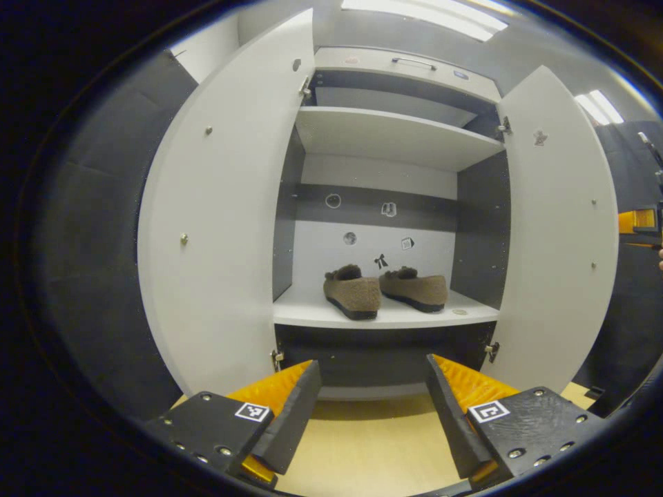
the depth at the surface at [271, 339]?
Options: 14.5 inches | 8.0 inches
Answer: 14.5 inches
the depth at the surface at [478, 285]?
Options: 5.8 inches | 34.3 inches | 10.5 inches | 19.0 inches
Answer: 19.0 inches
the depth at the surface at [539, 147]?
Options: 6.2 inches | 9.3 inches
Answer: 9.3 inches
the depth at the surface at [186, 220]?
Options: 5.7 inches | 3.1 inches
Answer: 5.7 inches
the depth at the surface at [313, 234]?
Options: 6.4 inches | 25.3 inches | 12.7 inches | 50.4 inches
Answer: 25.3 inches
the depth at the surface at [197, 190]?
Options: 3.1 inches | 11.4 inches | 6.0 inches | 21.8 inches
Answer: 6.0 inches
